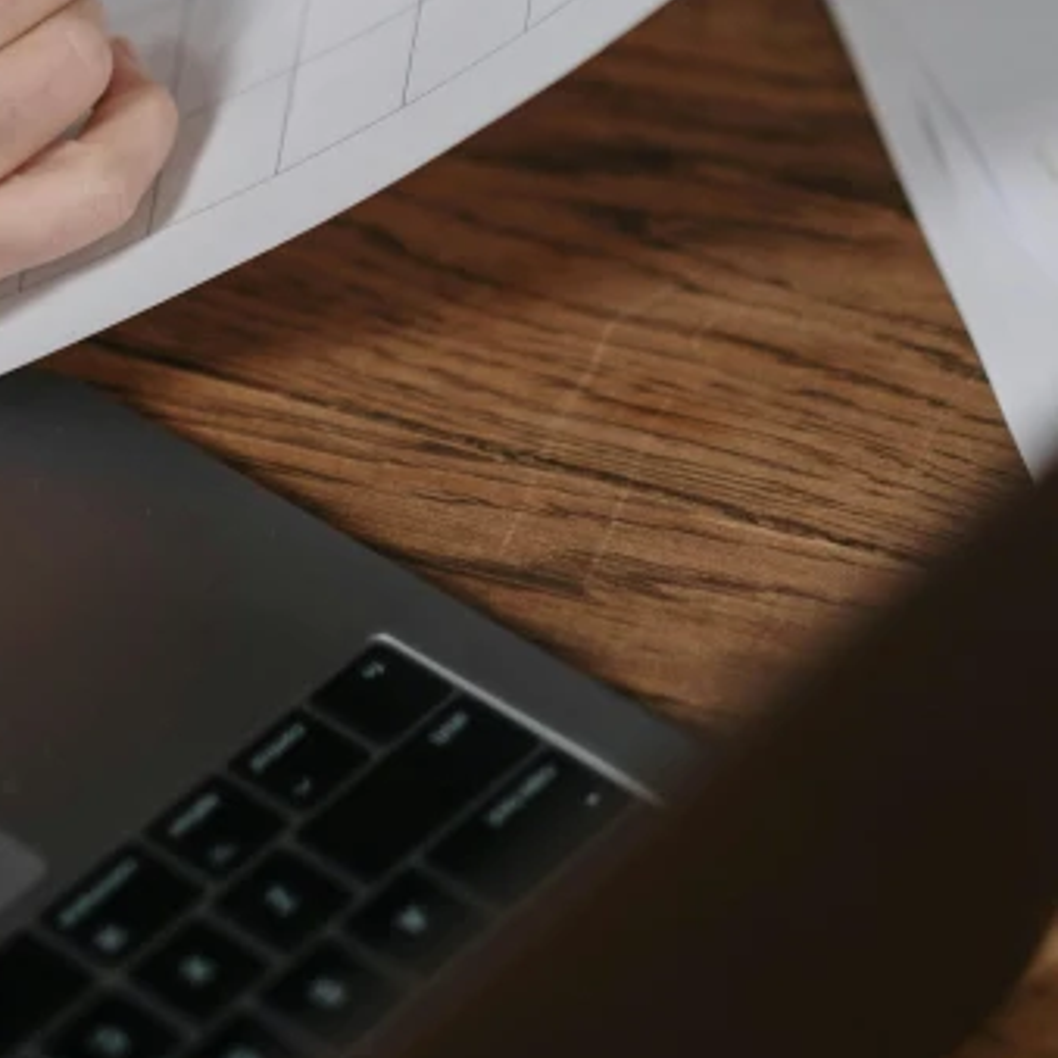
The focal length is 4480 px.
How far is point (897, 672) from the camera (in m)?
0.566
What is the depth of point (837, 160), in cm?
80.2
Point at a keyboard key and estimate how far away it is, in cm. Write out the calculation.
Pixel: (419, 788)
Edges: (319, 853), (513, 722)
Apparent size = √((513 − 319)² + (853 − 722)²) = 234 px
Physical size ≈ 3.5 cm
Depth = focal length × physical size / apparent size = 4480 × 3.5 / 234 = 67.0 cm
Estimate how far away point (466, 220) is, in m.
0.800
